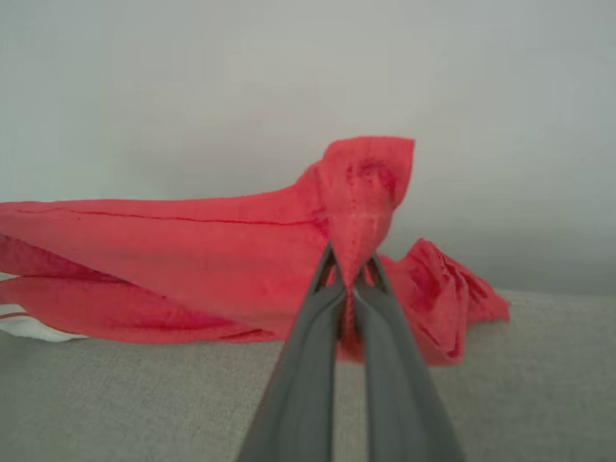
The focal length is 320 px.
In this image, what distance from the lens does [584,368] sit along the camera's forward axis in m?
0.161

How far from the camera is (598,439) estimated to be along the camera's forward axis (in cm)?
13.7

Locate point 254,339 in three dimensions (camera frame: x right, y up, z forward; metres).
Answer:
(-0.039, -0.079, 0.234)

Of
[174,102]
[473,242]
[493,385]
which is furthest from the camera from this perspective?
[473,242]

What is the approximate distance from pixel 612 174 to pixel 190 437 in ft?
1.267

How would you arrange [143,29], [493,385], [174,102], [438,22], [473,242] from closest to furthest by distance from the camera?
[493,385]
[438,22]
[143,29]
[174,102]
[473,242]

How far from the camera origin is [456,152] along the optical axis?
0.268 meters

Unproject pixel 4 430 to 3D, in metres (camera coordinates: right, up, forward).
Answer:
(-0.220, -0.145, 0.237)

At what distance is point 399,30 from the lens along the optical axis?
20.7 centimetres

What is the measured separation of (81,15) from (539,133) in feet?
1.266

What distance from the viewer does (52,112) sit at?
1.182 ft

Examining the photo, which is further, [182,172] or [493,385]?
[182,172]

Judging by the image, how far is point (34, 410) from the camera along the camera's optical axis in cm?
24.1

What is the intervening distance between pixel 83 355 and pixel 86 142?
0.809 ft

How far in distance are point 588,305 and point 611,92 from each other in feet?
0.509

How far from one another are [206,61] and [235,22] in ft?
0.149

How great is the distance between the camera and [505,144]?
9.82 inches

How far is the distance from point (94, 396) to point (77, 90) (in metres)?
0.283

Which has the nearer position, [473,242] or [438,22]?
[438,22]

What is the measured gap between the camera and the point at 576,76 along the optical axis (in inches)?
7.68

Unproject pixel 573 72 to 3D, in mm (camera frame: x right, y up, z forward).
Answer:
(187, 113, 194)

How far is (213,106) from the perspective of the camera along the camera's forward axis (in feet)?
0.976

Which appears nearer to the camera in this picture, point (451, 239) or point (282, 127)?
point (282, 127)
